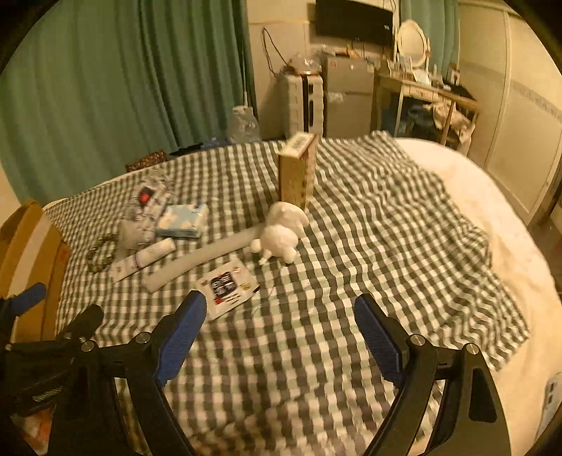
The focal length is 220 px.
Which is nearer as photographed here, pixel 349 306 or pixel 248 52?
pixel 349 306

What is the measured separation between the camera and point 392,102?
141.2 cm

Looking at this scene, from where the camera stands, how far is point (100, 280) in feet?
0.795

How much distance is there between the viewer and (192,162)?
398mm

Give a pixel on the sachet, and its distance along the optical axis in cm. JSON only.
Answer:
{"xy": [228, 285], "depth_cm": 23.0}

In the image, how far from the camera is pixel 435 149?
42.8 cm

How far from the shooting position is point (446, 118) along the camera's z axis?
96.1 centimetres

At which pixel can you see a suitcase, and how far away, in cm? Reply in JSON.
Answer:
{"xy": [304, 102], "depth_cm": 132.3}

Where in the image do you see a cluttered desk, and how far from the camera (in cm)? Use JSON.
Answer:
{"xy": [424, 94], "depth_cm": 117.9}

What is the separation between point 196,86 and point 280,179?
1.889 meters

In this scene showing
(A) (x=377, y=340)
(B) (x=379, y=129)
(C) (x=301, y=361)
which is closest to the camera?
(A) (x=377, y=340)

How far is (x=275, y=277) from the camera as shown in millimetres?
234

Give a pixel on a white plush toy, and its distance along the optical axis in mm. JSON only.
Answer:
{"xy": [281, 233], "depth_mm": 239}

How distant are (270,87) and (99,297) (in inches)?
74.66

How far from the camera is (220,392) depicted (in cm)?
15.8

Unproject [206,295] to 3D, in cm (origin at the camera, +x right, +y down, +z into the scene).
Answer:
(-8.3, 6.7, 22.3)

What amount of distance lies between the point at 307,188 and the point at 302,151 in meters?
0.054

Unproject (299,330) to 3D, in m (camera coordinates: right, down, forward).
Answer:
(0.018, 0.092, 0.194)

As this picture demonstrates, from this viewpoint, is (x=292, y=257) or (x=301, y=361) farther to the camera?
(x=292, y=257)

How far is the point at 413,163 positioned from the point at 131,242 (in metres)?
0.529

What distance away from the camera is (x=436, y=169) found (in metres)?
0.362

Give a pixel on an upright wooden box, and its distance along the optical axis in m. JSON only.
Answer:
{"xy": [297, 172], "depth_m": 0.231}
